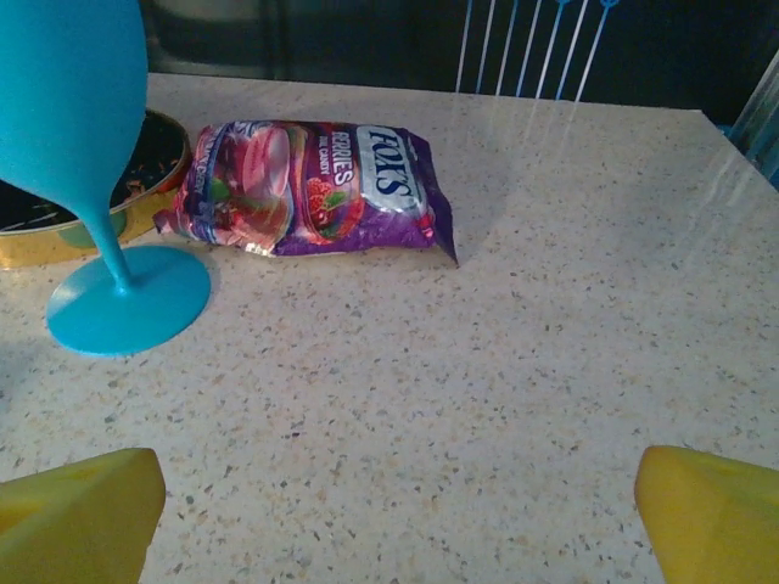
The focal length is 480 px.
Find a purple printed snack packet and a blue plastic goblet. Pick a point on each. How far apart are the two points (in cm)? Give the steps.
Purple printed snack packet: pixel (310, 189), depth ≈ 26.7 cm
Blue plastic goblet: pixel (73, 122), depth ≈ 15.0 cm
Gap across the image ≈ 5.6 cm
Depth gap = 26.7 − 15.0 = 11.7 cm
Distance = √(gap across the image² + depth gap²) = √(5.6² + 11.7²) = 13.0 cm
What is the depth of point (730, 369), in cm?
22.6
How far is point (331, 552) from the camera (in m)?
0.160
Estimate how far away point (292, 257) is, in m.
0.263
